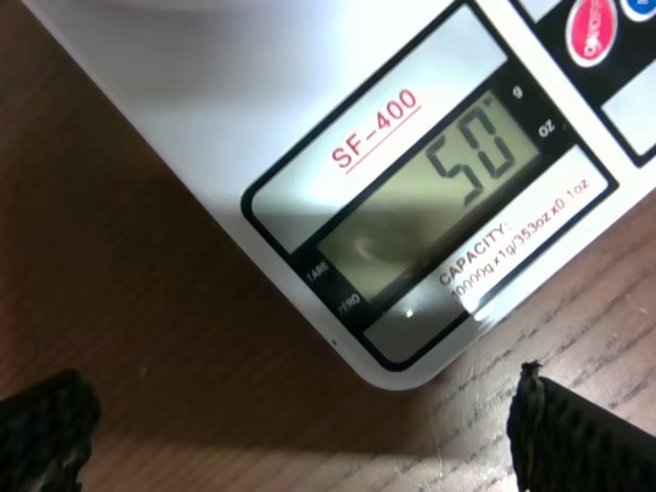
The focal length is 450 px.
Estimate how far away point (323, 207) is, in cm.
10.0
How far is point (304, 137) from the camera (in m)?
0.098
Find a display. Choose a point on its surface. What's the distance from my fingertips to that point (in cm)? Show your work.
Where the fingertips would meet: pixel (302, 403), depth ≈ 9.5 cm
Display: pixel (410, 219), depth ≈ 10.1 cm
Ahead = object depth - fingertip depth = 10.1 - 9.5 = 0.6 cm
Right of the fingertips ≈ 2.4 cm
Down from the fingertips ≈ -4.0 cm
Total distance = sqrt(ahead^2 + right^2 + down^2) = sqrt(0.6^2 + 2.4^2 + (-4.0)^2) = 4.7 cm
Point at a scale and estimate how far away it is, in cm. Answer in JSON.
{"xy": [414, 144], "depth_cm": 9.9}
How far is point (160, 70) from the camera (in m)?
0.096
